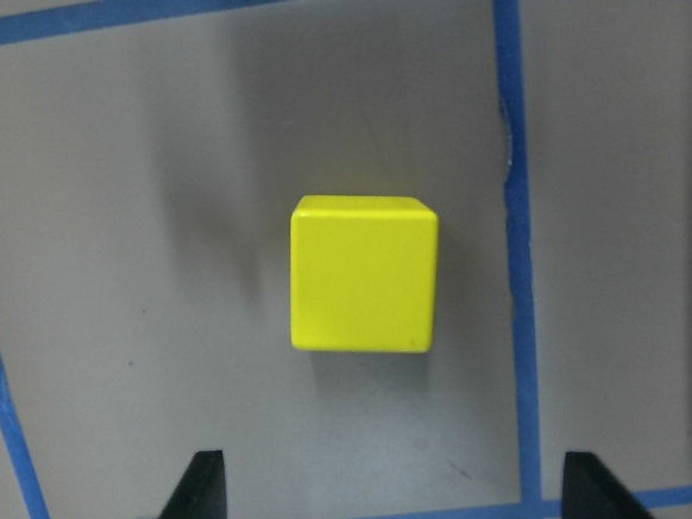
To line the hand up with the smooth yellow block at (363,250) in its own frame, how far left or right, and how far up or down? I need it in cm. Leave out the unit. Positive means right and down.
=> [-0.5, -4.3]
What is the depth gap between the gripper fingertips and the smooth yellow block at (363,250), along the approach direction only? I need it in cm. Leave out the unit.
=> 3.6
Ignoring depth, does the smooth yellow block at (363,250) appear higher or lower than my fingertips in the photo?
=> higher
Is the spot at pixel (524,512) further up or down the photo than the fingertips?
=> down
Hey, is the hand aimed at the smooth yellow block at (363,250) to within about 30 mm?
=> no
